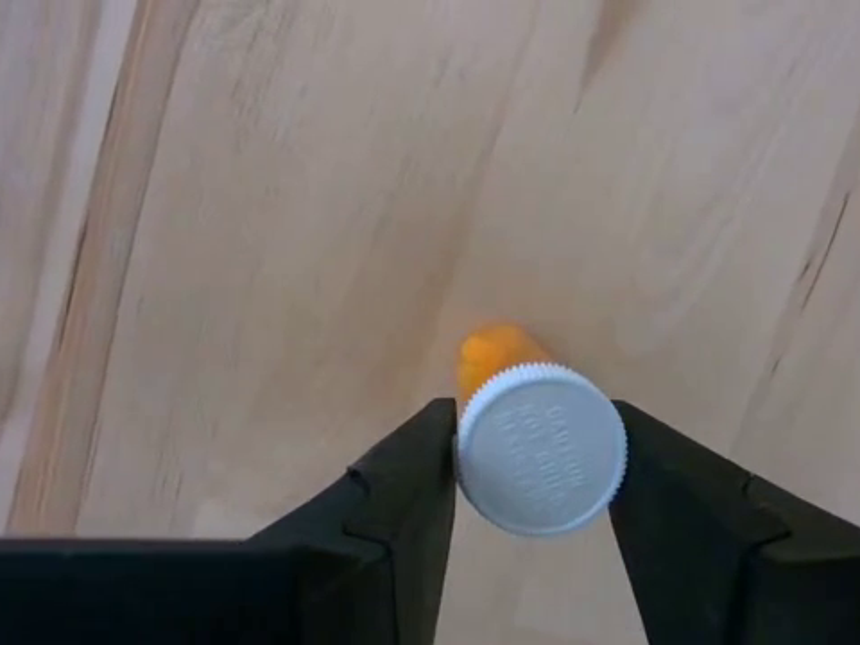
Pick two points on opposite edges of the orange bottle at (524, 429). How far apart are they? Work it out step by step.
Physical span ≈ 2.5 cm
Opposite edges: (457, 429), (624, 429)
Span in pixels = 624 - 457 = 167 px
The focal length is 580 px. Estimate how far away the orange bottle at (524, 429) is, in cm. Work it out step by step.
Depth = focal length * physical span / span in pixels = 580 * 2.5 / 167 = 8.7 cm
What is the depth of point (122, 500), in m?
0.16
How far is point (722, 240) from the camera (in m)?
0.16
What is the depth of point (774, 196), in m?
0.16
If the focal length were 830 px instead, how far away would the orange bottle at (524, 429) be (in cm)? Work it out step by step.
Depth = focal length * physical span / span in pixels = 830 * 2.5 / 167 = 12.4 cm
